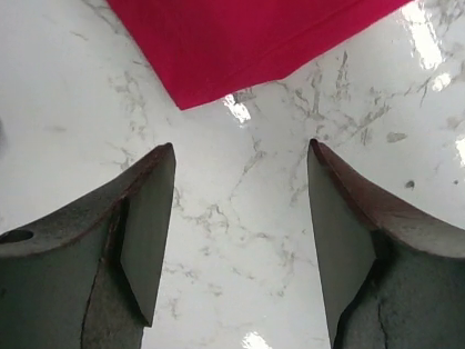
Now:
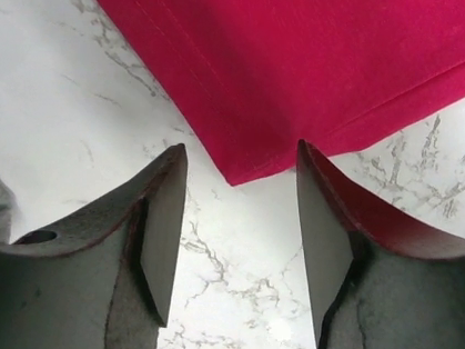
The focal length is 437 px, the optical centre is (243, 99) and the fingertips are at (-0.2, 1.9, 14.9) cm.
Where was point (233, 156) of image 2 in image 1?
[181, 85]
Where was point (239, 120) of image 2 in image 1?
[185, 53]
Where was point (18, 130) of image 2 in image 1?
[7, 62]
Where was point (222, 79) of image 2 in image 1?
[171, 18]
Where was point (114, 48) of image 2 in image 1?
out of view
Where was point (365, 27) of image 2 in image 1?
out of view
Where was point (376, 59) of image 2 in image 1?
out of view
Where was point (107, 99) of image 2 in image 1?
[79, 36]
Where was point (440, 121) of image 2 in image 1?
[347, 56]
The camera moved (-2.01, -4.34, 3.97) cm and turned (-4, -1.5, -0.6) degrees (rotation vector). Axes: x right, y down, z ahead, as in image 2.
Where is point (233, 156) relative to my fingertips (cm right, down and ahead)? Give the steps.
Match in image 1: (181, 85)
Lens distortion: small
Corrected for the turn = (181, 85) rotated by (4, 1.5, 0.6) degrees = (193, 54)
Parallax in y = 54 − 156 = -102 px
Pixels from centre = 54 − 99 = -45 px
Depth = (focal length × move down − pixels from centre × move ahead) / parallax = (437 × (-4.34) − (-45) × 3.97) / (-102) = (-1896.58 − (-178.65)) / (-102) = -1717.93 / (-102) = 16.8 cm
Right of the camera = (x − centre x) × depth / focal length = (233 − 243) × 16.8 / 437 = -0.4 cm
Down from the camera = (y − centre y) × depth / focal length = (156 − 99) × 16.8 / 437 = 2.2 cm
Offset = (right, down, depth) − fingertips = (-0.4, 2.2, 16.8) − (-0.2, 1.9, 14.9) = (-0.2, 0.3, 1.9) cm
Would the fingertips close on that exact spot? maybe
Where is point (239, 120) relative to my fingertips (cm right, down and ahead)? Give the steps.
Match in image 1: (185, 53)
Lens distortion: small
Corrected for the turn = (185, 53) rotated by (4, 1.5, 0.6) degrees = (197, 22)
Parallax in y = 22 − 120 = -98 px
Pixels from centre = 22 − 99 = -77 px
Depth = (focal length × move down − pixels from centre × move ahead) / parallax = (437 × (-4.34) − (-77) × 3.97) / (-98) = (-1896.58 − (-305.69)) / (-98) = -1590.89 / (-98) = 16.2 cm
Right of the camera = (x − centre x) × depth / focal length = (239 − 243) × 16.2 / 437 = -0.1 cm
Down from the camera = (y − centre y) × depth / focal length = (120 − 99) × 16.2 / 437 = 0.8 cm
Offset = (right, down, depth) − fingertips = (-0.1, 0.8, 16.2) − (-0.2, 1.9, 14.9) = (0.1, -1.1, 1.3) cm
Would the fingertips close on that exact spot? no
